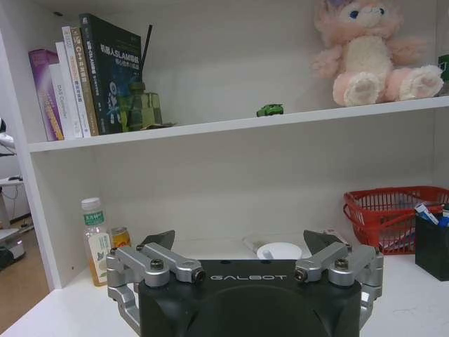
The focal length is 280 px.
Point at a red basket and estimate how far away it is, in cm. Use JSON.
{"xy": [381, 213], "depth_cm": 60.2}
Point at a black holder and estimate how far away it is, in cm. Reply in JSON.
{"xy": [432, 238], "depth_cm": 53.4}
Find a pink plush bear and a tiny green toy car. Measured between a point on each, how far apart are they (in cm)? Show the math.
Pink plush bear: pixel (358, 28), depth ≈ 59.5 cm
Tiny green toy car: pixel (271, 109), depth ≈ 56.9 cm
Offset in the image plane ≈ 26.5 cm
Depth offset = 59.5 − 56.9 = 2.6 cm
Straight-line distance = √(offset in the image plane² + depth offset²) = √(26.5² + 2.6²) = 26.6 cm
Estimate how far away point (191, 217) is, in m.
0.841
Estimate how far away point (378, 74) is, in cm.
57.9
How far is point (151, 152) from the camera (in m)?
0.815
